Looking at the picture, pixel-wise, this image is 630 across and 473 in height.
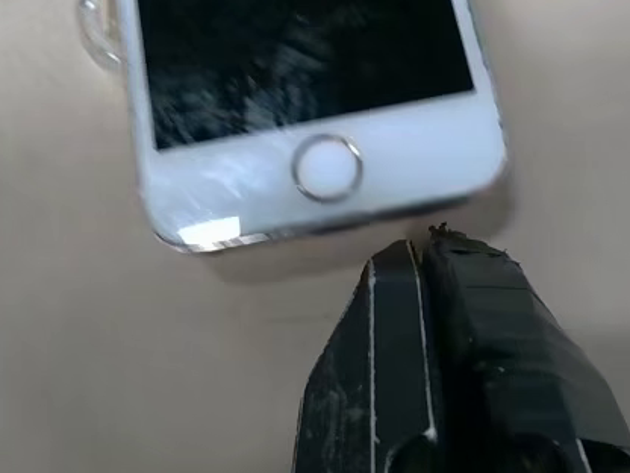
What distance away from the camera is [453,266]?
7.9cm

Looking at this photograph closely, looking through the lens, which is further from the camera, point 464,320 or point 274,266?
point 274,266

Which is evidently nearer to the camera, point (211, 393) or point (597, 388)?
point (597, 388)

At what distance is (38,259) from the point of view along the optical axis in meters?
0.10

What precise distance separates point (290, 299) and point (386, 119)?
3.2 cm

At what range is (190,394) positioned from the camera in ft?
0.32

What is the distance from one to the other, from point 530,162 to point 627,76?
26 mm

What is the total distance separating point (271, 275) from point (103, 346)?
2.9 cm

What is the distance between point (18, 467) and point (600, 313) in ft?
0.31

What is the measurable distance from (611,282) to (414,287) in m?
0.04

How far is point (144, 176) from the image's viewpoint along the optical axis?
9.4 cm

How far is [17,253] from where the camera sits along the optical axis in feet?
0.34

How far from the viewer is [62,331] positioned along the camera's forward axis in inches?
3.95

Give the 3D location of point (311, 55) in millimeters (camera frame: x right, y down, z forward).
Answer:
(0, -28, 93)

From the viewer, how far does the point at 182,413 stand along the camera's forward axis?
97 mm

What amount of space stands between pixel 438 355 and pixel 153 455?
0.05 m

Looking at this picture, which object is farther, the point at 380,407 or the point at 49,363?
the point at 49,363

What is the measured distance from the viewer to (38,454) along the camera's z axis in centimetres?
9.8

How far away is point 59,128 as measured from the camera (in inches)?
4.14

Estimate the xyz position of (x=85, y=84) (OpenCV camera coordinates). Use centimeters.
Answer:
(-4.0, -2.7, 10.6)

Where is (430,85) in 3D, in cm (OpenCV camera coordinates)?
(1.8, -2.4, 9.3)
